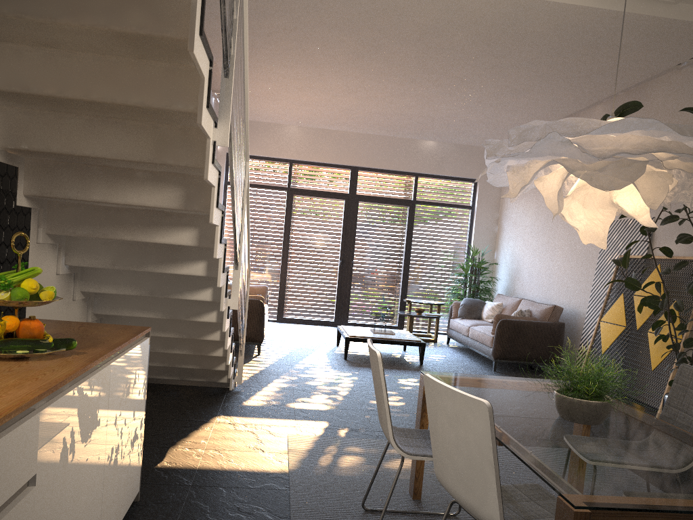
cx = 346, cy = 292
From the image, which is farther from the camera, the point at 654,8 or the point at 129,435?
the point at 654,8

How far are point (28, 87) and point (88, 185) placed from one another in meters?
0.66

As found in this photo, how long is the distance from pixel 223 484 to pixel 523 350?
5.28 metres

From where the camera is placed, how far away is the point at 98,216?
10.1ft

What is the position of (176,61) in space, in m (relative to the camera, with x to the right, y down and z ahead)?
(-0.62, -0.85, 2.20)

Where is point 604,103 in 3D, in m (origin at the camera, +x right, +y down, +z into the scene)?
(3.27, -2.40, 7.60)

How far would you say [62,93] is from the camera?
2.20 meters

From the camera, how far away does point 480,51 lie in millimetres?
5857

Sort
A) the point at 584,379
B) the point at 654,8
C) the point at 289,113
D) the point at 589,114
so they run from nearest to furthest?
1. the point at 584,379
2. the point at 654,8
3. the point at 589,114
4. the point at 289,113

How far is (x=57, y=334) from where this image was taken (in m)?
2.55

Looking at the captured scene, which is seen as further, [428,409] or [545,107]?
[545,107]

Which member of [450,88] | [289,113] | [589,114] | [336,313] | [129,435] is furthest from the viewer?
[336,313]

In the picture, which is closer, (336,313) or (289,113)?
(289,113)

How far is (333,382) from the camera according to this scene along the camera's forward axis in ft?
20.3

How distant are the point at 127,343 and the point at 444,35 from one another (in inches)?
172

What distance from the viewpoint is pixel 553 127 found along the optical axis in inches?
85.9

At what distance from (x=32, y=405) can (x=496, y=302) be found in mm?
8603

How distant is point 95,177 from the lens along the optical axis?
2788mm

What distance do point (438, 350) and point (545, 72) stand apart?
433 cm

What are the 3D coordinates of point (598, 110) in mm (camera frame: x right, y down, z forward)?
(3255, -2361, 7737)

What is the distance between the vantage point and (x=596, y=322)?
7.12 metres

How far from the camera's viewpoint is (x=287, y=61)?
22.1ft

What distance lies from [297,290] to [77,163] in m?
8.13
